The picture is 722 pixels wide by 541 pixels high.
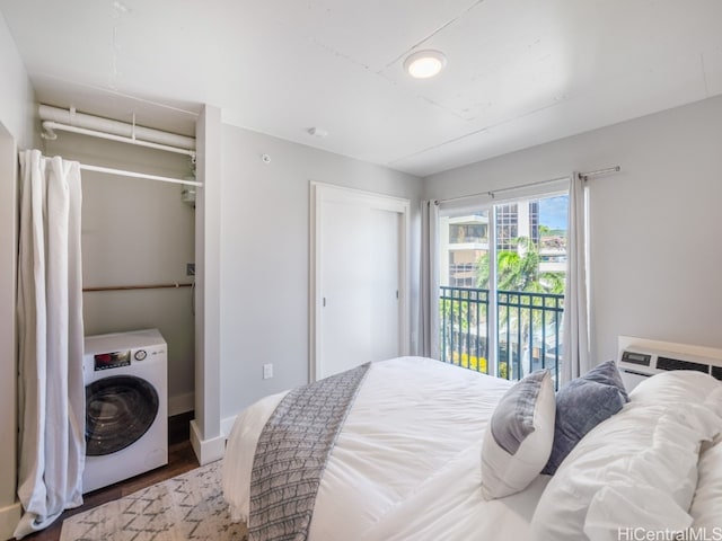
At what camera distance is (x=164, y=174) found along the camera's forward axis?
111 inches

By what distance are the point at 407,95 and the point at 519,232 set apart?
6.17 ft

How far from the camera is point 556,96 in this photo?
211 centimetres

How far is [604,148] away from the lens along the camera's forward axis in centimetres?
254

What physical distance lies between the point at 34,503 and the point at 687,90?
14.4 feet

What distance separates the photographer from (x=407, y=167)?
3.69 metres

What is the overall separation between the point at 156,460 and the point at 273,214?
1957 millimetres

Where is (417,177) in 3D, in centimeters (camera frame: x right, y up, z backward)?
(72, 117, -402)

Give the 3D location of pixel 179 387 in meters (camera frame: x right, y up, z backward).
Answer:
(-1.64, -1.06, -2.90)

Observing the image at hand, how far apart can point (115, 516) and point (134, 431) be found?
1.49ft

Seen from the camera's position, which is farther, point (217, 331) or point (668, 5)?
point (217, 331)

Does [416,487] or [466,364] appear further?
[466,364]

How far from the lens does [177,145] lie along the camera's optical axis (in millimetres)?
2564

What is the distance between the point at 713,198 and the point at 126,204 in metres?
4.31

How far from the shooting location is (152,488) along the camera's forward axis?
6.48 feet

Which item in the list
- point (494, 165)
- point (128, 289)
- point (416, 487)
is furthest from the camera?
point (494, 165)

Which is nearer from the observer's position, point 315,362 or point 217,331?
point 217,331

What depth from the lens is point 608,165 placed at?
2.53 meters

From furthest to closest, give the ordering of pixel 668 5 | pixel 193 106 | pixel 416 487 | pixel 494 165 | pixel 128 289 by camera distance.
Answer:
1. pixel 494 165
2. pixel 128 289
3. pixel 193 106
4. pixel 668 5
5. pixel 416 487

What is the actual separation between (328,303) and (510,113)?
2218 millimetres

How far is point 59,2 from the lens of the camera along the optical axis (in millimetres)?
1375

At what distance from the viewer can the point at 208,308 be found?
2260 millimetres

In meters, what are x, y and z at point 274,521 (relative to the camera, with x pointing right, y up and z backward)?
(-0.30, -0.87, -1.11)
